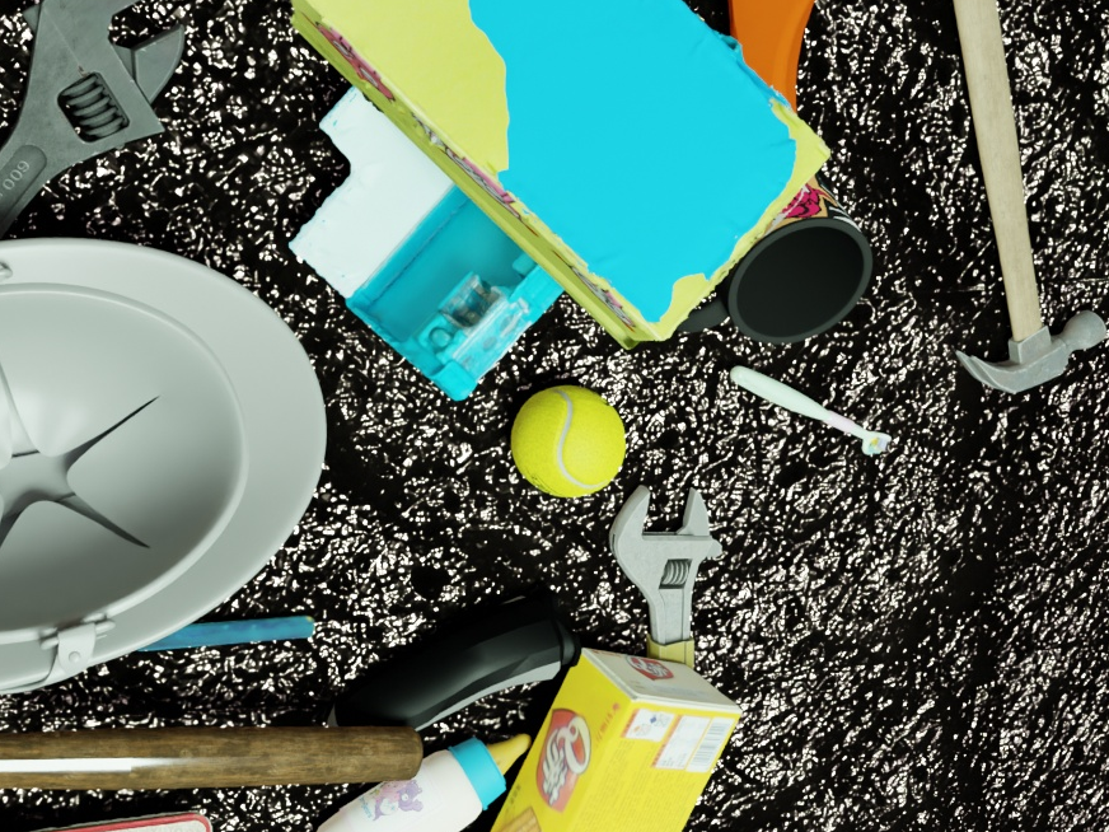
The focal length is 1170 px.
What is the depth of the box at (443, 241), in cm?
57.0
